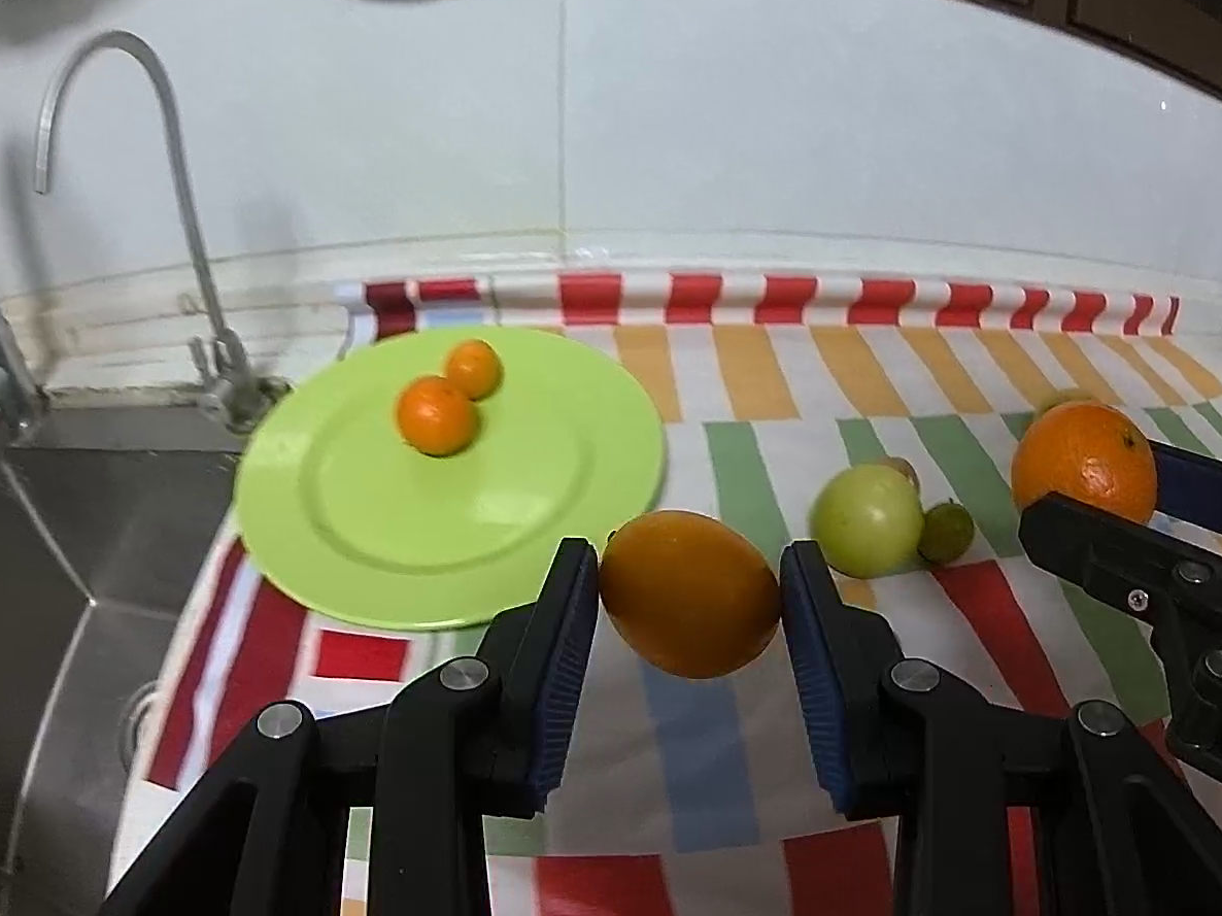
Prompt: how wide the smooth orange fruit at 686,590 is?
Response: Around 1.4 in.

Prompt: depth of the tap at 240,396
Response: Around 13.1 in.

Prompt: What's the camera depth reading for the green plate?
Response: Around 10.3 in.

